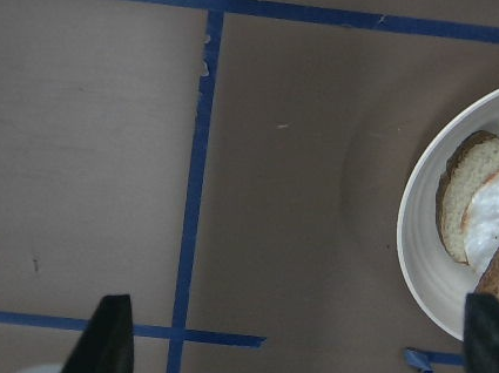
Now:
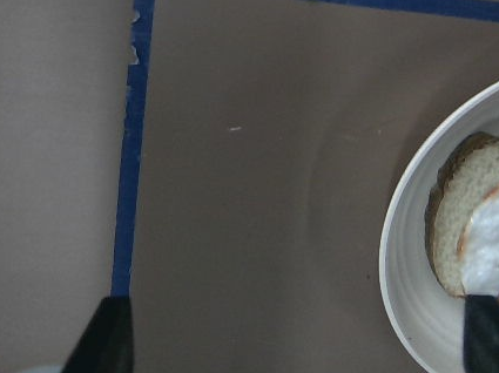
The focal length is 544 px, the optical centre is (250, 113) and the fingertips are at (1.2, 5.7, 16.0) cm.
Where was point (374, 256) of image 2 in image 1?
[393, 229]
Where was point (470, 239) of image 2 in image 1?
[471, 216]
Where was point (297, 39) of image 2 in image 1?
[334, 56]
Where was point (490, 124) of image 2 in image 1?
[489, 124]
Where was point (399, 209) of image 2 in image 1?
[414, 191]
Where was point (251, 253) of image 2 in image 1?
[294, 225]
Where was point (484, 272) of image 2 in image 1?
[483, 242]
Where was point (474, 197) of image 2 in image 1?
[476, 182]
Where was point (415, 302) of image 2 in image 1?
[426, 267]
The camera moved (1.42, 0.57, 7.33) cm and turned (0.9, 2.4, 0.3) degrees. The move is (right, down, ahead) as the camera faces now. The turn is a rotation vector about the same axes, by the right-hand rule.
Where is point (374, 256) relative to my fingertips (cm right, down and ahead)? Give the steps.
Same point in image 1: (393, 229)
Lens distortion: small
Without the rotation = (393, 229) rotated by (-0.9, -2.4, -0.3) degrees = (370, 236)
Parallax in y = 236 - 256 = -20 px
Pixels from centre = 236 - 113 = 123 px
Depth = (focal length * move down - pixels from centre * move ahead) / parallax = (544 * 0.57 - 123 * 7.33) / (-20) = (310.08 - 901.59) / (-20) = -591.51 / (-20) = 29.6 cm
Right of the camera = (x - centre x) * depth / focal length = (374 - 250) * 29.6 / 544 = 6.7 cm
Down from the camera = (y - centre y) * depth / focal length = (256 - 113) * 29.6 / 544 = 7.8 cm
Offset = (right, down, depth) - fingertips = (6.7, 7.8, 29.6) - (1.2, 5.7, 16.0) = (5.5, 2.1, 13.6) cm
If I closed now, would that point be between the fingertips? no
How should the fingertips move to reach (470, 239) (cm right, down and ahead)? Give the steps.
Same point in image 1: (471, 216)
Lens distortion: small
Without the rotation = (471, 216) rotated by (-0.9, -2.4, -0.3) degrees = (446, 222)
Parallax in x = 446 - 470 = -24 px
Pixels from centre = 446 - 250 = 196 px
Depth = (focal length * move right - pixels from centre * move ahead) / parallax = (544 * 1.42 - 196 * 7.33) / (-24) = (772.48 - 1436.68) / (-24) = -664.2 / (-24) = 27.7 cm
Right of the camera = (x - centre x) * depth / focal length = (470 - 250) * 27.7 / 544 = 11.2 cm
Down from the camera = (y - centre y) * depth / focal length = (239 - 113) * 27.7 / 544 = 6.4 cm
Offset = (right, down, depth) - fingertips = (11.2, 6.4, 27.7) - (1.2, 5.7, 16.0) = (10.0, 0.7, 11.7) cm
If I closed now, would that point be between the fingertips? no
